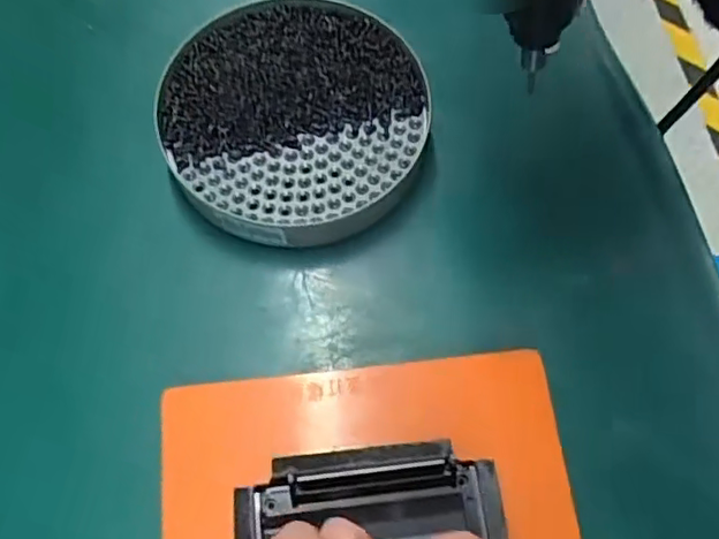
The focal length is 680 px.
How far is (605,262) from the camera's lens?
11.40 inches

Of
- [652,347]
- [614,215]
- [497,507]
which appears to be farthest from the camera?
[614,215]

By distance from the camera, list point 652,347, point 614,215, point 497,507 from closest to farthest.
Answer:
point 497,507 → point 652,347 → point 614,215

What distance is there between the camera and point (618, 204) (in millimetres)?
307

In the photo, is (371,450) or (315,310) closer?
(371,450)

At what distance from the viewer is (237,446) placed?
236mm

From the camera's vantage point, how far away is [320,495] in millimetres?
230

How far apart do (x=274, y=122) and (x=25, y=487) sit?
0.565ft

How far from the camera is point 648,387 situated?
0.872 ft

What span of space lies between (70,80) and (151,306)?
128mm

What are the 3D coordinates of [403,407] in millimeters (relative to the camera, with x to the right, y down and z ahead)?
(16, 49, 243)

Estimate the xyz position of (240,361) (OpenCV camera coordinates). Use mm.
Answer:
(-47, 36, 270)

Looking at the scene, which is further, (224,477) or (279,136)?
(279,136)

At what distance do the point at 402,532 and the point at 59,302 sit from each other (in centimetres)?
16.6

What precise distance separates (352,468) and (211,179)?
0.435 feet

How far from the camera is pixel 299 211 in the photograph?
28.1cm

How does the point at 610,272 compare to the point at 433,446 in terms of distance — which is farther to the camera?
the point at 610,272

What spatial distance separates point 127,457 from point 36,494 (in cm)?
3.3

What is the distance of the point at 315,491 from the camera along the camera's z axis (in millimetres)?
231

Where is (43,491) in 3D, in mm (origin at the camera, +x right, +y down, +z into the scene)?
(-116, 81, 248)

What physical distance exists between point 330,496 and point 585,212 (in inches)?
6.75

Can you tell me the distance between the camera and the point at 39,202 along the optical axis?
313 millimetres

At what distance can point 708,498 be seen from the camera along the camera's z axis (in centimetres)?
25.3
